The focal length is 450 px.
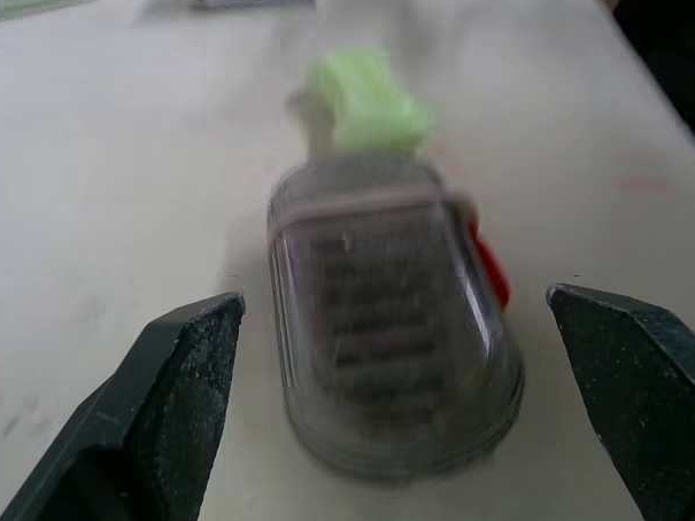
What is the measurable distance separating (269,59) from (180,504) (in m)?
0.295

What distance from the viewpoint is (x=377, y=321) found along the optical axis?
122mm

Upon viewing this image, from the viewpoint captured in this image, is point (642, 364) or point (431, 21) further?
point (431, 21)

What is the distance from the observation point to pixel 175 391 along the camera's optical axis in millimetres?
67

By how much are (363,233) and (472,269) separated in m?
0.035

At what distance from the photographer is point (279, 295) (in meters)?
0.134

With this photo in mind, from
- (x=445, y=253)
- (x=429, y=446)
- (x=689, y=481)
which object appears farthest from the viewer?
(x=445, y=253)

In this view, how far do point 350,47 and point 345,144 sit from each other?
0.129 metres

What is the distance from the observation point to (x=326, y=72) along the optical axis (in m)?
0.253

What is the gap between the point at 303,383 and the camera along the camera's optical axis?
0.111m

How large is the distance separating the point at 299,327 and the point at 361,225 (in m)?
0.041

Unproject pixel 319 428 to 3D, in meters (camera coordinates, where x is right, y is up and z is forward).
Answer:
(-0.006, -0.039, 0.105)

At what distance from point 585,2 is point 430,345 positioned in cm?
35.4

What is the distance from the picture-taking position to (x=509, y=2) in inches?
13.50

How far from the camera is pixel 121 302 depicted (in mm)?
179

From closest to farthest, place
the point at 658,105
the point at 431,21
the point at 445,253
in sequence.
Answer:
the point at 445,253
the point at 658,105
the point at 431,21

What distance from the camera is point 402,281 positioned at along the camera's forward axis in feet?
0.429

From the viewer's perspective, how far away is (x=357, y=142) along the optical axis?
21.8 centimetres

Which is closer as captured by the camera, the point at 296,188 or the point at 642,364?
the point at 642,364

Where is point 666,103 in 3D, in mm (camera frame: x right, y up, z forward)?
(183, 90, 251)

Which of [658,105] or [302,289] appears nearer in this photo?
[302,289]

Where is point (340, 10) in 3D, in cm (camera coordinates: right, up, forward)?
(-0.5, 19.6, 35.1)

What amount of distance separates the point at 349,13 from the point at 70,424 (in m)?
0.360
